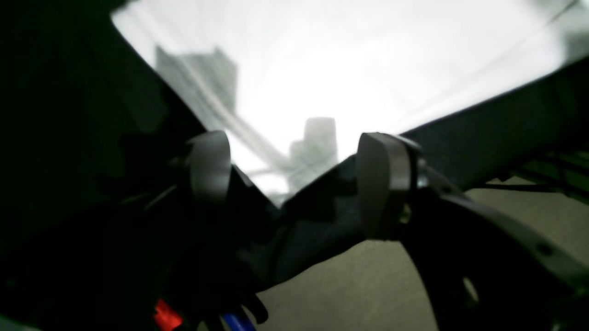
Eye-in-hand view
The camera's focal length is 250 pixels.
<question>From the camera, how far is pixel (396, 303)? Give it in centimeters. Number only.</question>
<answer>100.6</answer>
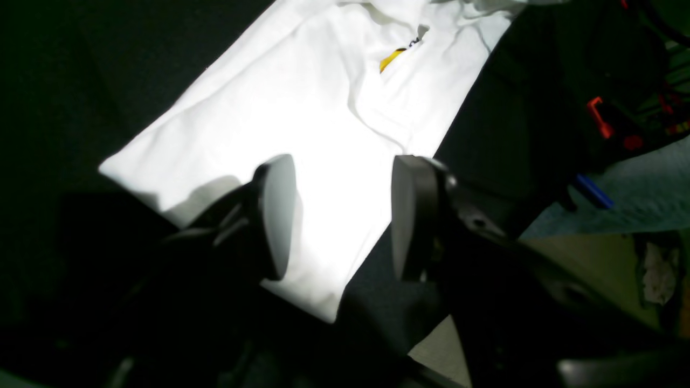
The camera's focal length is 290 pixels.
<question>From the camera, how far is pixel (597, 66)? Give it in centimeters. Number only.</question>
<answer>36.9</answer>
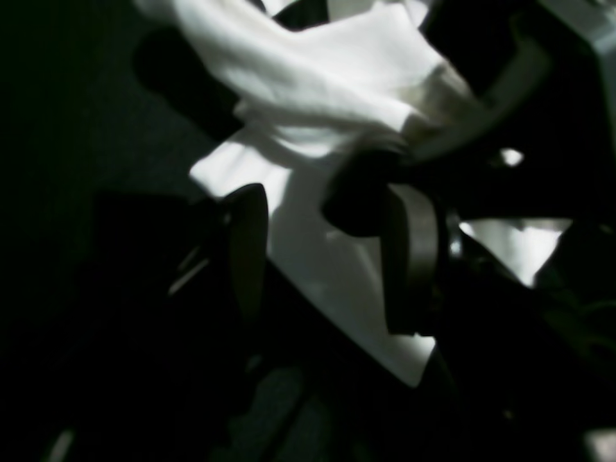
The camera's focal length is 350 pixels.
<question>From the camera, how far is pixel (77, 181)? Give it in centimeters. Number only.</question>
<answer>18.7</answer>
